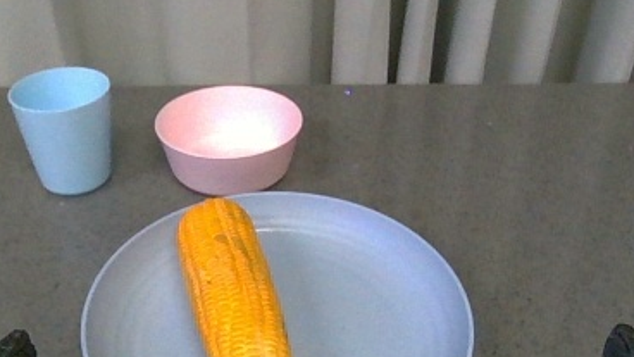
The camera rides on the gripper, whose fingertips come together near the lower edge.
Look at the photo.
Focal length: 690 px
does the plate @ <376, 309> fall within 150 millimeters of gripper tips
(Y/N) N
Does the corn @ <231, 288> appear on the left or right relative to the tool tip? Left, as far as I can tell.
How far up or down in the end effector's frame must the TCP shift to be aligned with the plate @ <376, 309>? It's 20.5 centimeters down.
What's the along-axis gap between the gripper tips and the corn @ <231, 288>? I'd say 22.3 centimeters.
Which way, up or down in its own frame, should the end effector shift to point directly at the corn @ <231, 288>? Shift down.
